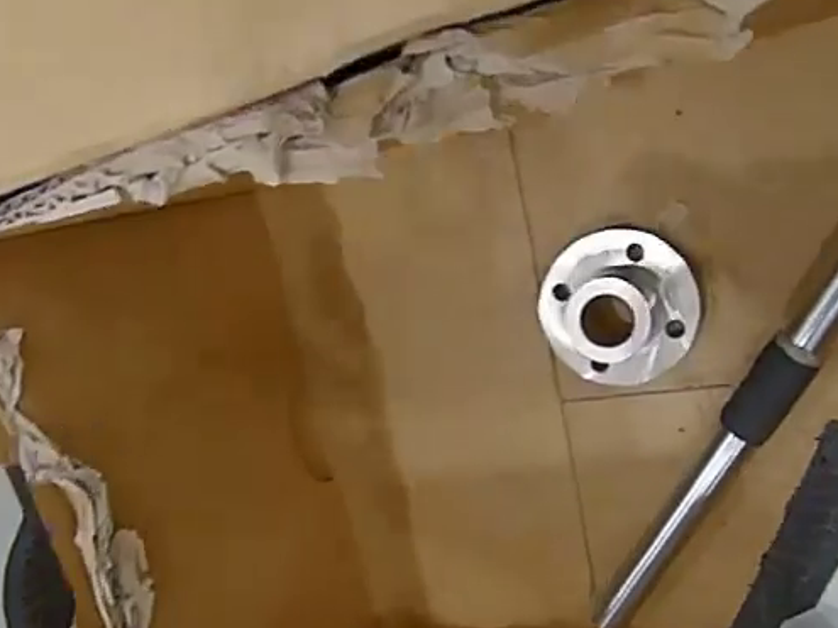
If the photo were mistakenly rotated 180 degrees and then flipped left-to-right, which side of centre would the metal flange be on, left or right? right
Where would the metal flange land, top or bottom, once the image is given a quarter-turn counterclockwise? top
